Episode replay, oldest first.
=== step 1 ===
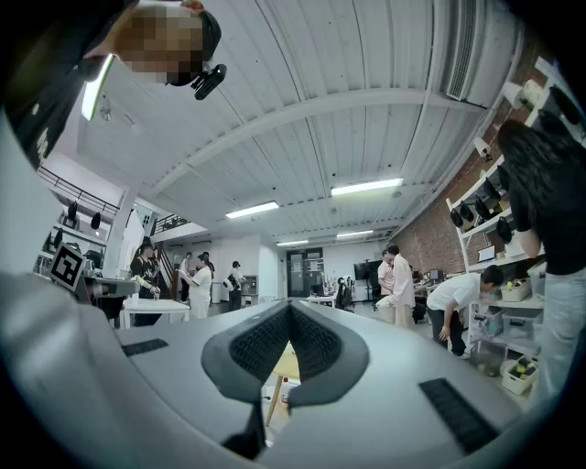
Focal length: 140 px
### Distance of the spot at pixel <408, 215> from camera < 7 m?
Yes.

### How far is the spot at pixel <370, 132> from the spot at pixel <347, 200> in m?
1.68 m.

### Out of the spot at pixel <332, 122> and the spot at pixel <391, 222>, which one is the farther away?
The spot at pixel <391, 222>.

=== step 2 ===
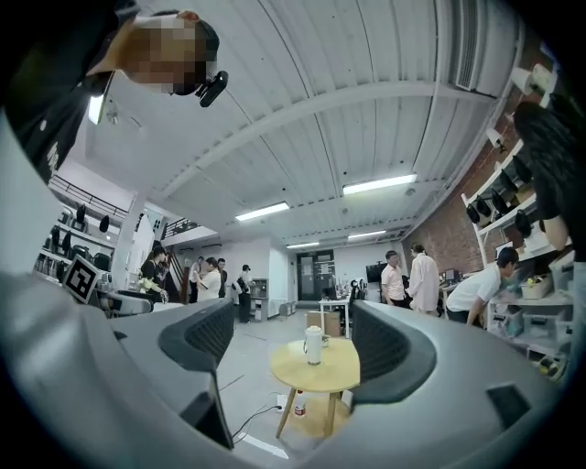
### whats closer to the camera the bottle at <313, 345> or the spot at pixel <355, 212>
The bottle at <313, 345>.

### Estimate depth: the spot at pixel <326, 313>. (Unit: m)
2.70 m.

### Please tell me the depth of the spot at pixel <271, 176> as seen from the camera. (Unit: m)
2.41 m.

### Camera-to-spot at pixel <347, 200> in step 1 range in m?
3.07 m.

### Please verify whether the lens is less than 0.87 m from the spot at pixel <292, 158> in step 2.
No.

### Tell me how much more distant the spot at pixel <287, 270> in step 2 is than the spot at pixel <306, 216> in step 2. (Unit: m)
1.96 m.

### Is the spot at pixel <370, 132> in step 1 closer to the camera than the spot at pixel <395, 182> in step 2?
Yes.

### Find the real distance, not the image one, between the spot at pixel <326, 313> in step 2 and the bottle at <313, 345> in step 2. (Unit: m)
2.49 m.

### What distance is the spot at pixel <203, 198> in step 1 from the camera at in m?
2.98 m.

